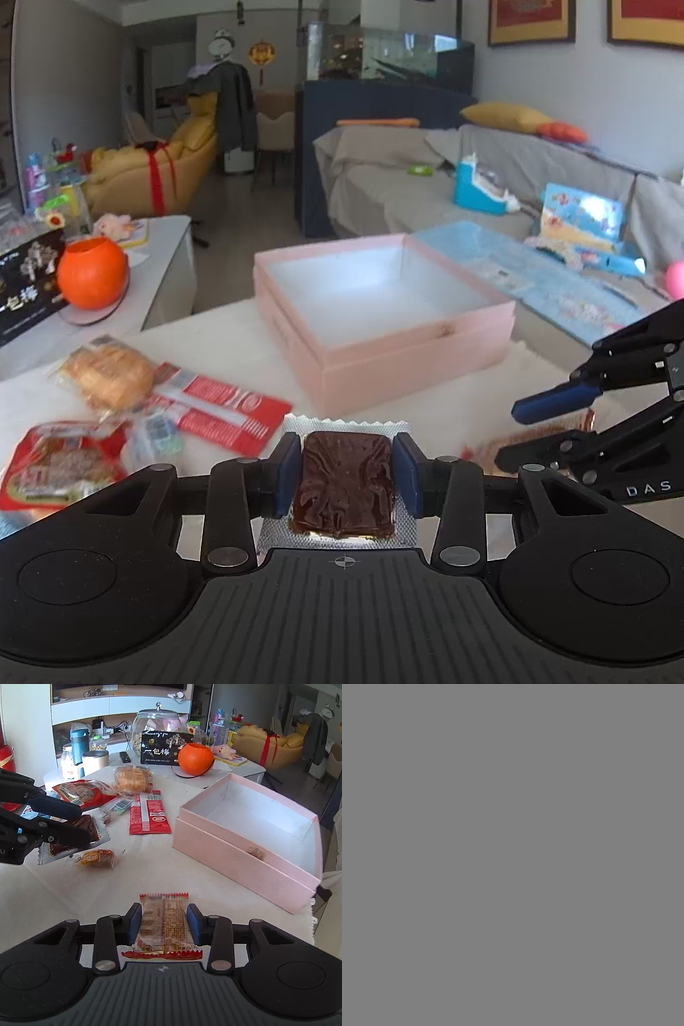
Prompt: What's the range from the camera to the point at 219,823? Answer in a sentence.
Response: The distance from the camera to the point at 219,823 is 34.0 centimetres.

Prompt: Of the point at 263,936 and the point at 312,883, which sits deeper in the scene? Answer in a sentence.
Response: Comparing the point at 312,883 and the point at 263,936, the more distant object is the point at 312,883.

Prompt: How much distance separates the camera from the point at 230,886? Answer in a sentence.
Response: The point at 230,886 is at a depth of 24.5 centimetres.

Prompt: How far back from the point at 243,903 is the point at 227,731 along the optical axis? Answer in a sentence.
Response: Compared with the point at 243,903, the point at 227,731 is farther from the lens by 264.5 centimetres.

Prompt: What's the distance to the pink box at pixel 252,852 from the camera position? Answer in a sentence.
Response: The pink box at pixel 252,852 has a depth from the camera of 21.2 centimetres.

